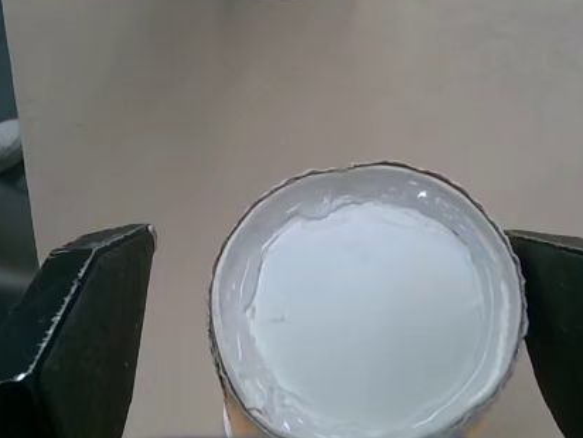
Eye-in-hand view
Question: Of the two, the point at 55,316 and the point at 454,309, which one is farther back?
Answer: the point at 454,309

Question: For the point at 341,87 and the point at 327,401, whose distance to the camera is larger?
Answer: That's the point at 341,87.

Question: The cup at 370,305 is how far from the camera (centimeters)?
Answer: It's roughly 8.9 centimetres from the lens.

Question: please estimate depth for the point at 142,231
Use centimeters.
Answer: The depth is 9.9 centimetres.

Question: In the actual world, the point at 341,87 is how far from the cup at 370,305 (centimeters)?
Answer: Best guess: 16.0 centimetres.

